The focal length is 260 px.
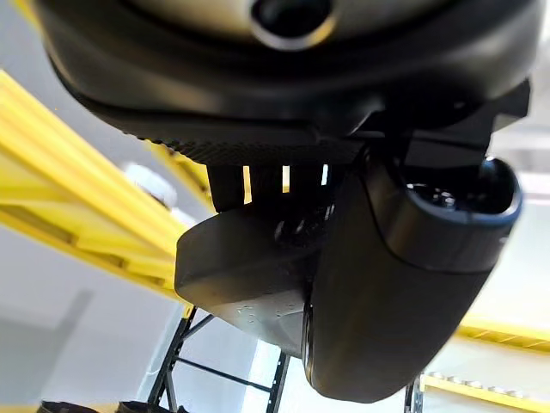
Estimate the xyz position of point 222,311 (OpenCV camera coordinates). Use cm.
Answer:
(-2.8, 4.1, 11.9)

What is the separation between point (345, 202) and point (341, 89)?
30 millimetres

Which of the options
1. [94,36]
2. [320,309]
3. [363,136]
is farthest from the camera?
[320,309]

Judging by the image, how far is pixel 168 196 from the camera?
40.5 centimetres

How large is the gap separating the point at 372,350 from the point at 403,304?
2.4 centimetres

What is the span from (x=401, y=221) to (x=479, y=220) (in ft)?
0.047

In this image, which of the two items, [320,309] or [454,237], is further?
[320,309]

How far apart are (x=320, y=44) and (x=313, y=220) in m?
0.063

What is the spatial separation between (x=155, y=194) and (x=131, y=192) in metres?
0.054

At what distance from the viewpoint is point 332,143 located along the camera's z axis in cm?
7.0

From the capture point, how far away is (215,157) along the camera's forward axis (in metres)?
0.087

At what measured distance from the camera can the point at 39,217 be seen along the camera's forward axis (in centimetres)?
33.0

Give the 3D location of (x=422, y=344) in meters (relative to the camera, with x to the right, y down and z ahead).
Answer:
(0.040, 0.035, 0.076)

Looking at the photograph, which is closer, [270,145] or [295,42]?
[295,42]

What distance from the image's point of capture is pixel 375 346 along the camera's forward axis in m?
0.080

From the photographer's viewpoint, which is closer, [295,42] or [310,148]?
[295,42]

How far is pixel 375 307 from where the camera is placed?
0.230 feet

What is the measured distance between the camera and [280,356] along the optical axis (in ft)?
2.811

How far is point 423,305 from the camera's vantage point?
65 millimetres

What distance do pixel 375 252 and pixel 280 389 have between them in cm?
91.8

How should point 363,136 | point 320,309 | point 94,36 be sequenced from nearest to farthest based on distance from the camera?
1. point 94,36
2. point 363,136
3. point 320,309

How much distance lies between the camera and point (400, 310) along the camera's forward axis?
68 millimetres

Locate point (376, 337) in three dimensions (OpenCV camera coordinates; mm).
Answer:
(27, 34, 77)
